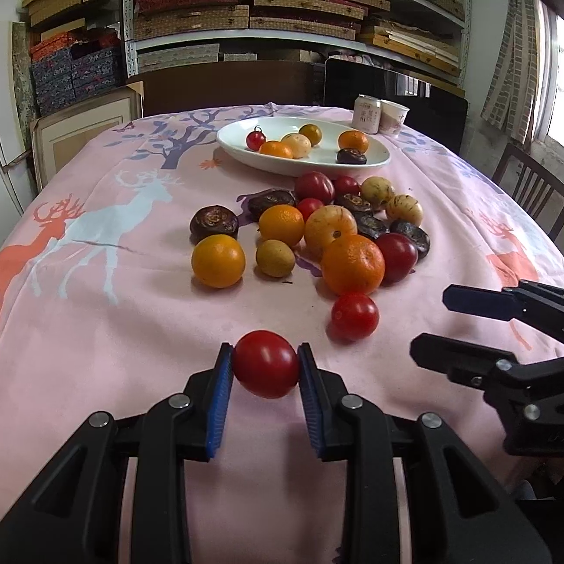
The photo places the can @ (368,106) at a depth of 466 millimeters.
Relative to the camera, the white plate sits at a depth of 364 millimeters.
Side to side, the width of the red tomato @ (264,361) is about 31 millimeters.
The camera is separated from the red tomato @ (264,361) by 106 millimeters.
